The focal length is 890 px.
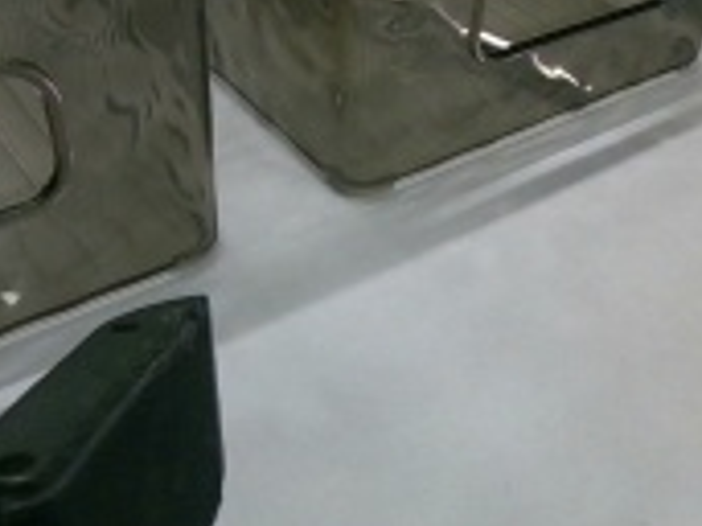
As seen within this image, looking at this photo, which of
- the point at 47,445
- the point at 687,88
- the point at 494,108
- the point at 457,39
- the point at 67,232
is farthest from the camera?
the point at 687,88

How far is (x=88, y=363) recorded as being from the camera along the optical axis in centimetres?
8.5

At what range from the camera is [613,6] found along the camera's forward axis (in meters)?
0.323

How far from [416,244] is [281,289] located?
3.7 cm

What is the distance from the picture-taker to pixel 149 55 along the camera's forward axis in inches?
6.86

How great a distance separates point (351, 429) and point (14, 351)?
72 mm

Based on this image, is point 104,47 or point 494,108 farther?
point 494,108

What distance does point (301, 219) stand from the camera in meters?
0.229

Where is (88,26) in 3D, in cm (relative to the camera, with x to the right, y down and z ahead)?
(-4.5, -4.1, 16.3)

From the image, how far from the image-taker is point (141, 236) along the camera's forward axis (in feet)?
0.654

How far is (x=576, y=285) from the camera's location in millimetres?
215

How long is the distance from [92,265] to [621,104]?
169 millimetres

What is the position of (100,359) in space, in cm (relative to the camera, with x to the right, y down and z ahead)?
(-2.3, 0.9, 8.5)

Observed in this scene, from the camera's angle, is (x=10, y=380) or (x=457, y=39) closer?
(x=10, y=380)

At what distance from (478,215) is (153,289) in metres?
0.083

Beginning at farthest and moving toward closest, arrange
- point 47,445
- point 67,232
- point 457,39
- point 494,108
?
point 494,108
point 457,39
point 67,232
point 47,445

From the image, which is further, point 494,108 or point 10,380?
point 494,108

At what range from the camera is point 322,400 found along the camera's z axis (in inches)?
7.33

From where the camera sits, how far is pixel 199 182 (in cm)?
20.2

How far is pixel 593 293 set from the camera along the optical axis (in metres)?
0.212

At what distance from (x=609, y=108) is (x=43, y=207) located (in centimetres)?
17.3

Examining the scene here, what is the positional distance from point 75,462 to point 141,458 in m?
0.010

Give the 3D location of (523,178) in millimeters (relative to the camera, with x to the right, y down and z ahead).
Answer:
(49, -23, 246)
